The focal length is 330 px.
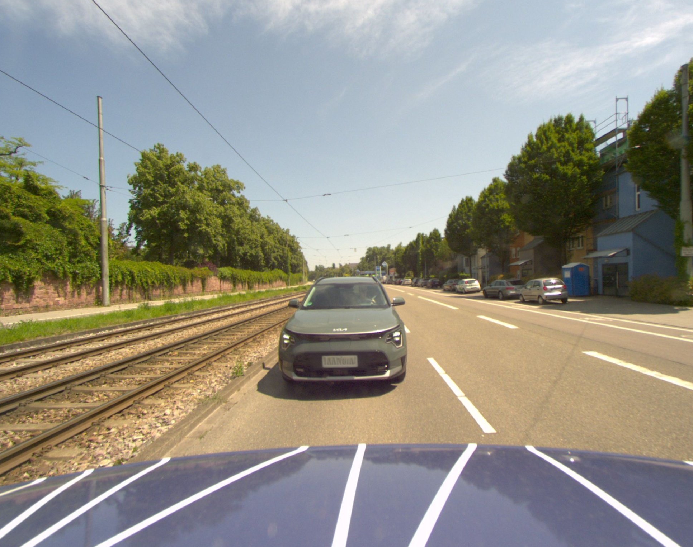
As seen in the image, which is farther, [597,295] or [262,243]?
[262,243]

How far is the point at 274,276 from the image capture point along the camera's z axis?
5989 cm

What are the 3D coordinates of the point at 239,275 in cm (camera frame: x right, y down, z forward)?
(-1289, 29, 4049)

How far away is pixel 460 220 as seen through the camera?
45.1 metres

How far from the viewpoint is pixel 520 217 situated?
1002 inches

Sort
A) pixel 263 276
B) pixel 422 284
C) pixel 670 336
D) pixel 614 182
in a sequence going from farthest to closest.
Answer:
pixel 422 284 → pixel 263 276 → pixel 614 182 → pixel 670 336

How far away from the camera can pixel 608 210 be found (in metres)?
23.2

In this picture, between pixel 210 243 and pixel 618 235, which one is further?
pixel 210 243

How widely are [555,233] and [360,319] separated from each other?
25684mm

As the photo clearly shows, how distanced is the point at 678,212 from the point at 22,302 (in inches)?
1196

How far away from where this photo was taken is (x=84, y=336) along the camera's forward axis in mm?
10123

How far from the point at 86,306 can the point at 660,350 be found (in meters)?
23.6

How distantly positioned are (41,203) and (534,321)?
22639mm

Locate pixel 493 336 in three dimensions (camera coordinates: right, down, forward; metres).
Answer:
(3.96, 1.68, 8.49)

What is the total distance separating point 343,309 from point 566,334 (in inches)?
243

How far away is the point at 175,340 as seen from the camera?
1010 cm

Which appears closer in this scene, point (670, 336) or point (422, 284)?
point (670, 336)

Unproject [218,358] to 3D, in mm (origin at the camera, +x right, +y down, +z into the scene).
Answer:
(-2638, 1789, 6948)

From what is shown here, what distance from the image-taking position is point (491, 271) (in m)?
40.2

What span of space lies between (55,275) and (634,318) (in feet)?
83.5

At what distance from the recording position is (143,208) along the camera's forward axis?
3464 centimetres

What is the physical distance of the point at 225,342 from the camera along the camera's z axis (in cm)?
949

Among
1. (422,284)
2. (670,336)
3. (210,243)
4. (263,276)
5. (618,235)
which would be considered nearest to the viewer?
(670,336)
